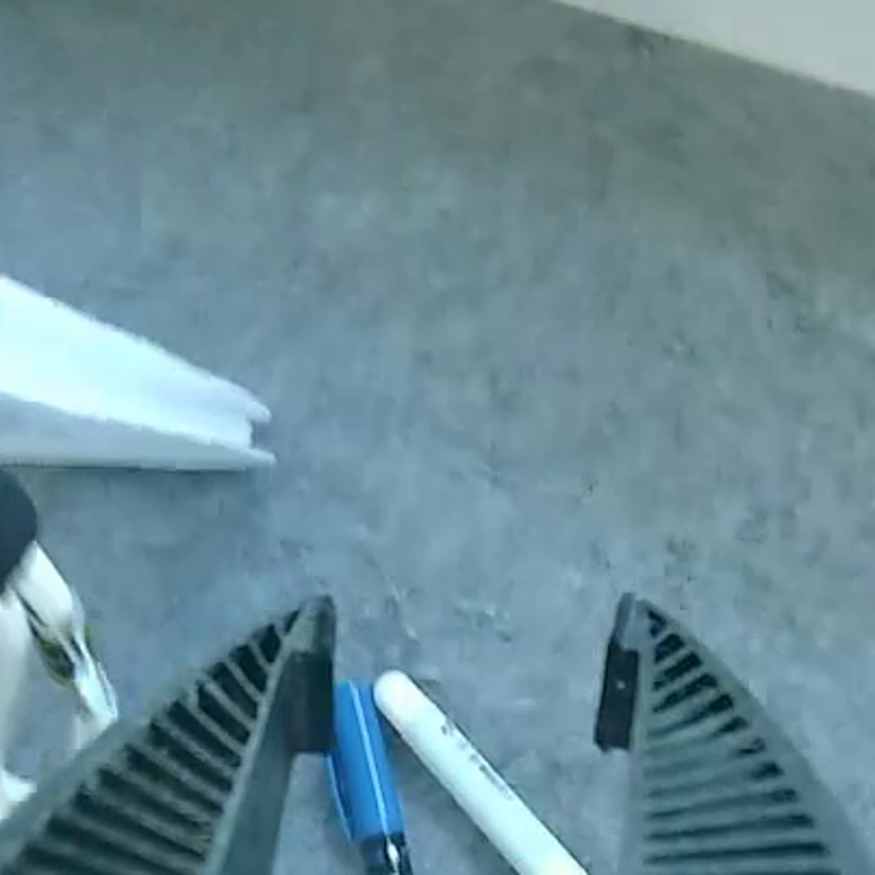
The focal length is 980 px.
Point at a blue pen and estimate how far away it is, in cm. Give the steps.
Pixel: (357, 763)
Edges: (345, 828), (400, 816)
Size in pixels = sqrt((400 - 345)^2 + (828 - 816)^2) = 56 px
Physical size ≈ 1.4 cm
Distance = focal length * physical size / size in pixels = 980 * 1.4 / 56 = 24.5 cm
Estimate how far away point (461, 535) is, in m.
0.29
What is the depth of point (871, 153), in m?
0.38
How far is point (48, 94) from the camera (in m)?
0.43
